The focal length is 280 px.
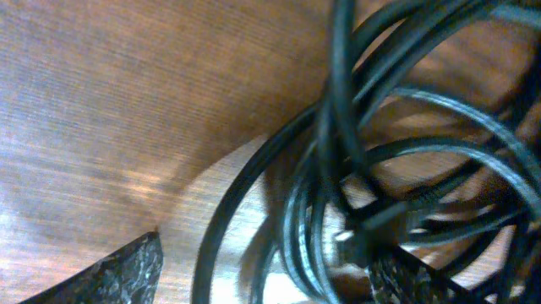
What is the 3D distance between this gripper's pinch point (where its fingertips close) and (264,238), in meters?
0.016

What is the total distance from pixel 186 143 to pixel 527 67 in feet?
0.473

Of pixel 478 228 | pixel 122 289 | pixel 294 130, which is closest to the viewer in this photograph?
pixel 122 289

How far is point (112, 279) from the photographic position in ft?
0.211

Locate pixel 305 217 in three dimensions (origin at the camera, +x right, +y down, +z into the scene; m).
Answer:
(0.012, 0.022, 0.094)

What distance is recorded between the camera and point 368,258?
0.091 m

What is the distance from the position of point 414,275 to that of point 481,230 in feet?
0.262

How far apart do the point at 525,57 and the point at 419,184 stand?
0.224 ft

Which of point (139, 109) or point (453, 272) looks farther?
point (453, 272)

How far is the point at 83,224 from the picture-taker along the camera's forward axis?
94 millimetres

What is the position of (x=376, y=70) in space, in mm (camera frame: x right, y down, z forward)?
(30, -23, 78)

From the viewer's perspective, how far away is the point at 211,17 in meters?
0.085

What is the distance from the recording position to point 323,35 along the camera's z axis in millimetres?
94

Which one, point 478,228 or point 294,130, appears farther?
point 478,228

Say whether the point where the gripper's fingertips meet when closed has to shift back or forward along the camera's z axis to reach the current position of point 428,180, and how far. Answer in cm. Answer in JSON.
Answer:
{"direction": "forward", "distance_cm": 2.7}

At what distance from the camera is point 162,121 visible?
0.296 feet

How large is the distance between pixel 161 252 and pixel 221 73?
65 mm

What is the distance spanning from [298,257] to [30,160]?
0.307ft

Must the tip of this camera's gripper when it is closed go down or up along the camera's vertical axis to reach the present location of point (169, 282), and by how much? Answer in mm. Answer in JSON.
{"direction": "down", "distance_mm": 18}

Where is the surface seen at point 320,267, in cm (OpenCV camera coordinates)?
(1.8, 4.2, 10.1)

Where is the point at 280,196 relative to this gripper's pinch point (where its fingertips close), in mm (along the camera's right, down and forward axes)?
(5, -17, 12)

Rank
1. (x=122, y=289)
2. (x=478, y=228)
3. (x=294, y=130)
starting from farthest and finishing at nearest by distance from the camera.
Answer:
(x=478, y=228) > (x=294, y=130) > (x=122, y=289)

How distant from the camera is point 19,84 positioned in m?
0.079

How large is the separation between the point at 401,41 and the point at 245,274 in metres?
0.103

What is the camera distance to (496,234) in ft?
0.429

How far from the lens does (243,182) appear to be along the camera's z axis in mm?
89

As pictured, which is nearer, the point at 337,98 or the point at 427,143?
the point at 337,98
